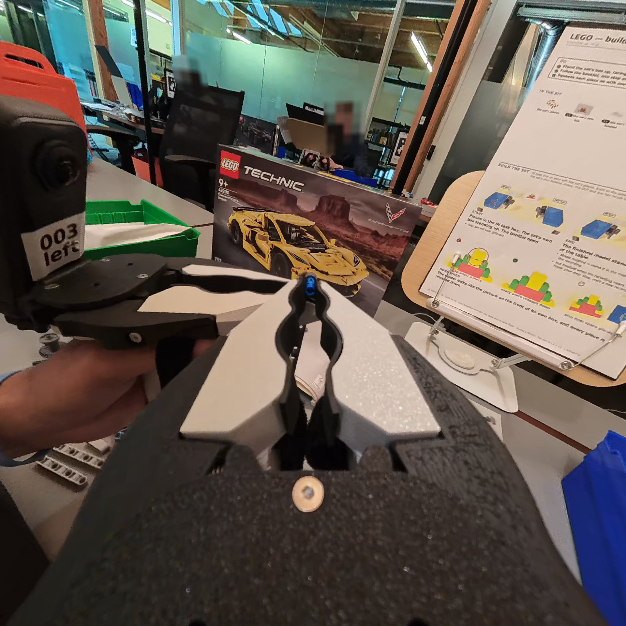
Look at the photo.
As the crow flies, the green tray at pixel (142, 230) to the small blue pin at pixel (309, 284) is 0.450 m.
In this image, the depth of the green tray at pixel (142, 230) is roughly 0.455 m.
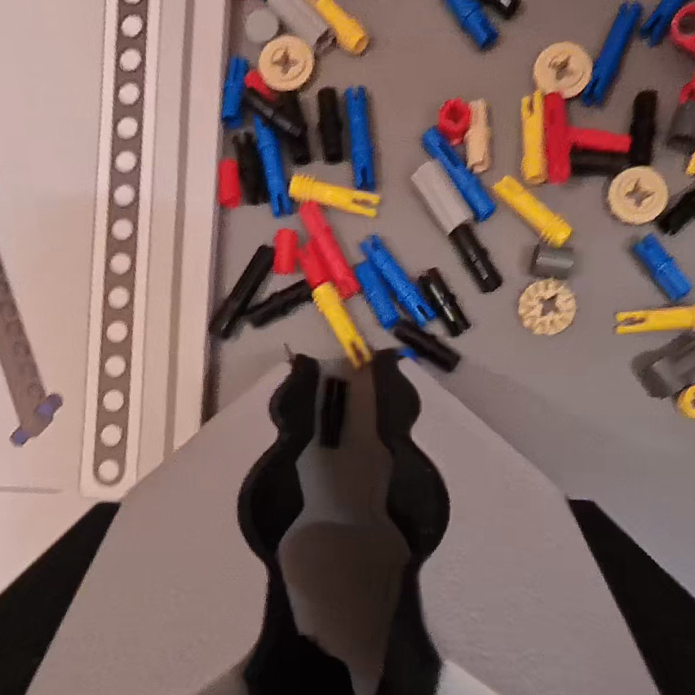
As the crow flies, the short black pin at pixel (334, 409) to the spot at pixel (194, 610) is 0.080 m.
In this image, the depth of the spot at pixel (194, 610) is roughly 0.075 m.
